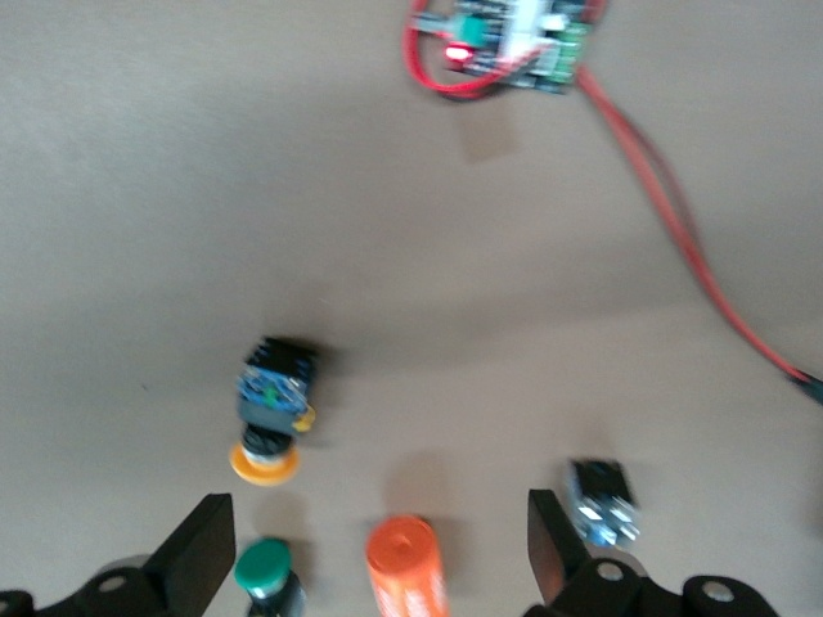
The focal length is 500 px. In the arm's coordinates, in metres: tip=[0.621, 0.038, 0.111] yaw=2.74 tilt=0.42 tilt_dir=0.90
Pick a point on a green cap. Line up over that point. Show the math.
Green cap: pixel (264, 564)
Going straight down, the gripper lands at: (421, 328)
Error right in the image ≈ -0.109 m
Error up in the image ≈ -0.183 m
Image right, in the arm's axes = (cos(yaw), sin(yaw)) = (cos(2.74), sin(2.74)) = (-0.920, 0.391)
Image up, in the arm's axes = (-sin(yaw), cos(yaw)) = (-0.391, -0.920)
Move = error right × image right + error up × image up = -0.109 × (-0.920, 0.391) + (-0.183) × (-0.391, -0.920) = (0.172, 0.126) m
Target = tip + move = (0.621, 0.038) + (0.172, 0.126) = (0.793, 0.164) m
Length of the move = √(0.172² + 0.126²) = 0.213 m
Lined up already (within 0.02 m)? 0.213 ≥ 0.02, so no
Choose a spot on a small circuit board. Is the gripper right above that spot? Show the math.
Small circuit board: pixel (490, 35)
Going straight down, the gripper lands at: (421, 328)
Error right in the image ≈ 0.029 m
Error up in the image ≈ 0.136 m
Image right, in the arm's axes = (cos(yaw), sin(yaw)) = (cos(2.74), sin(2.74)) = (-0.920, 0.391)
Image up, in the arm's axes = (-sin(yaw), cos(yaw)) = (-0.391, -0.920)
Move = error right × image right + error up × image up = 0.029 × (-0.920, 0.391) + 0.136 × (-0.391, -0.920) = (-0.080, -0.114) m
Target = tip + move = (0.621, 0.038) + (-0.080, -0.114) = (0.541, -0.076) m
Length of the move = √((-0.080)² + (-0.114)²) = 0.139 m
Lined up (within 0.02 m)? 0.139 ≥ 0.02, so no
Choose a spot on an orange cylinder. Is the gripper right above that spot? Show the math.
Orange cylinder: pixel (404, 562)
Going straight down, the gripper lands at: (421, 328)
Error right in the image ≈ -0.008 m
Error up in the image ≈ -0.147 m
Image right, in the arm's axes = (cos(yaw), sin(yaw)) = (cos(2.74), sin(2.74)) = (-0.920, 0.391)
Image up, in the arm's axes = (-sin(yaw), cos(yaw)) = (-0.391, -0.920)
Move = error right × image right + error up × image up = -0.008 × (-0.920, 0.391) + (-0.147) × (-0.391, -0.920) = (0.065, 0.132) m
Target = tip + move = (0.621, 0.038) + (0.065, 0.132) = (0.686, 0.170) m
Length of the move = √(0.065² + 0.132²) = 0.147 m
Lined up (within 0.02 m)? 0.147 ≥ 0.02, so no
